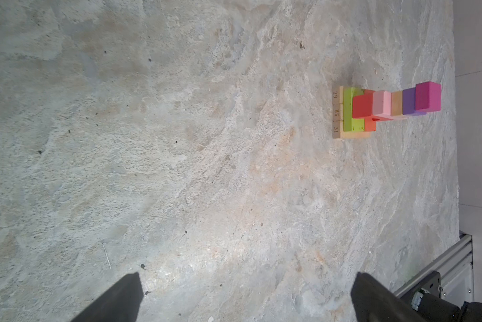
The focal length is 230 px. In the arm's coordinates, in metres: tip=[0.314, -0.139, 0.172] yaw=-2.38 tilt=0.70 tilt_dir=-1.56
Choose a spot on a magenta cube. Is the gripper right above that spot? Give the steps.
Magenta cube: pixel (428, 96)
Where the gripper would land: (165, 211)
Offset right in the image ≈ 0.272 m
Offset up in the image ≈ 0.118 m
Image right, in the arm's axes = (cos(yaw), sin(yaw)) = (cos(-2.38), sin(-2.38)) = (-0.724, -0.690)
Image up, in the arm's axes = (-sin(yaw), cos(yaw)) = (0.690, -0.724)
Move = offset right × image right + offset up × image up = 0.272 × (-0.724, -0.690) + 0.118 × (0.690, -0.724) = (-0.116, -0.273) m
New position = tip + move = (0.314, -0.139) + (-0.116, -0.273) = (0.198, -0.412) m
Length of the move = √((-0.116)² + (-0.273)²) = 0.297 m
Lined up (within 0.02 m)? 0.297 ≥ 0.02, so no
